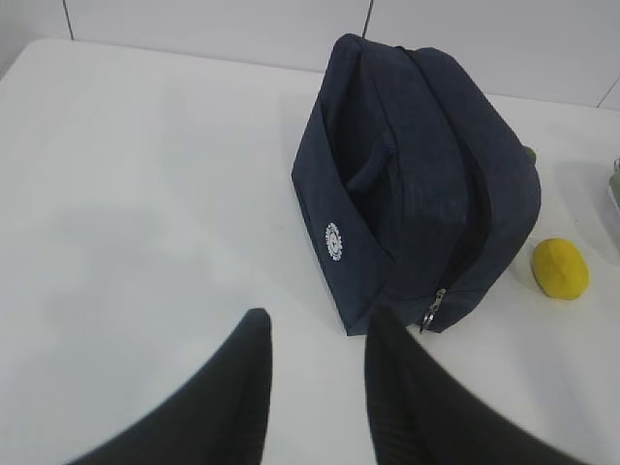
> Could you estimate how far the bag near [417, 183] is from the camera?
29.2cm
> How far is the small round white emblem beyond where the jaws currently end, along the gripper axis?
26.4cm
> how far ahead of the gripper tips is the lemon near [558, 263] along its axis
30.4cm
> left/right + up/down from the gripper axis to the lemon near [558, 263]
right by 22.5cm / down by 12.3cm
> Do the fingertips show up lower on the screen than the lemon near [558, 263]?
yes
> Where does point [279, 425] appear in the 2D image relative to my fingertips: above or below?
below
